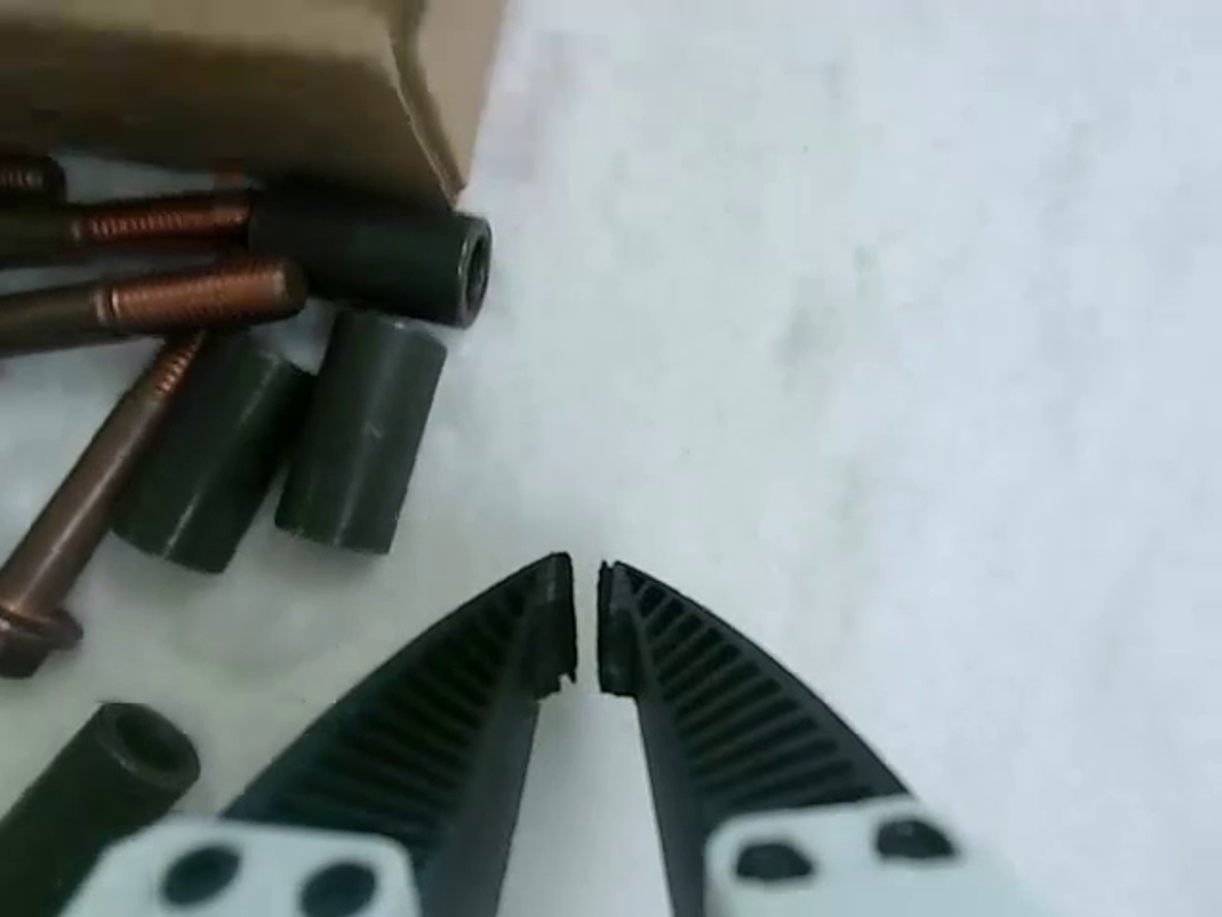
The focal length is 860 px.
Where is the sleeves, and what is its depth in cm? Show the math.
Pixel: (363, 430)
Edge pixels: (328, 544), (395, 320)
Span in the image = √((395 − 328)² + (544 − 320)²) = 234 px
Actual span ≈ 3.5 cm
Distance = focal length × actual span / span in the image = 860 × 3.5 / 234 = 12.9 cm
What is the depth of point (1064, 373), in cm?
14.4
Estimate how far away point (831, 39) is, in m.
0.154
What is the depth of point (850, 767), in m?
0.085
